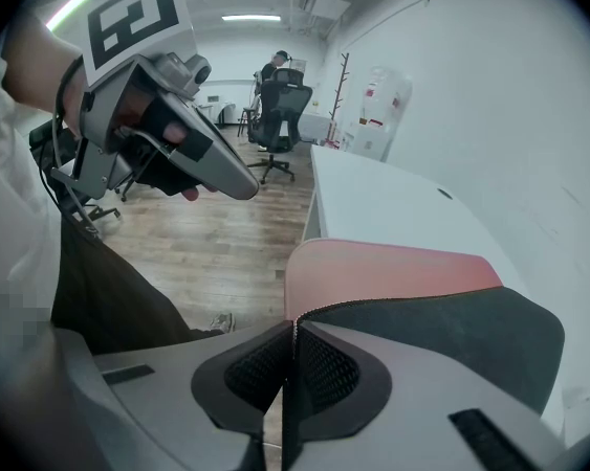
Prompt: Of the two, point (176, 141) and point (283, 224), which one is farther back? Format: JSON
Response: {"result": "point (283, 224)"}

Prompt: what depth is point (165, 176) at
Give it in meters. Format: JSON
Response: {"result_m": 0.125}

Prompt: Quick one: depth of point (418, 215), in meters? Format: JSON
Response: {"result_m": 0.265}

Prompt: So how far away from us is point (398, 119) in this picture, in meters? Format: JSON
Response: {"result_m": 0.921}

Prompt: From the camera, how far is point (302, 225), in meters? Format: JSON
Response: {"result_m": 1.381}

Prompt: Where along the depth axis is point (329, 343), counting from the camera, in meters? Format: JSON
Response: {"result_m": 0.072}

